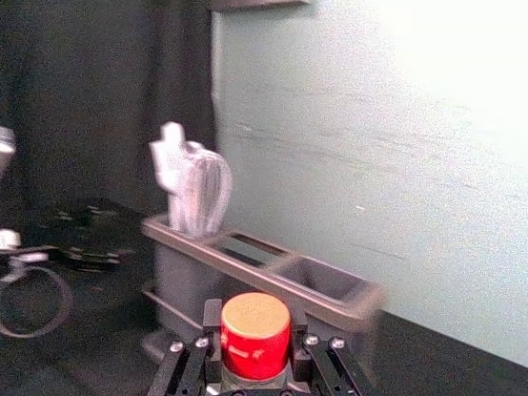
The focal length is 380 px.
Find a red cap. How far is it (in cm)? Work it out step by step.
Position in the image: (253, 317)
Endpoints: (255, 293), (255, 379)
Apparent size = 379 - 293 = 86 px
Actual size ~ 3.0 cm
Depth = focal length * actual size / apparent size = 380 * 3.0 / 86 = 13.3 cm
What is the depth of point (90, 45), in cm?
84.2
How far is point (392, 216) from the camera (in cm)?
79.1
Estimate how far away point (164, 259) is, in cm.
39.4
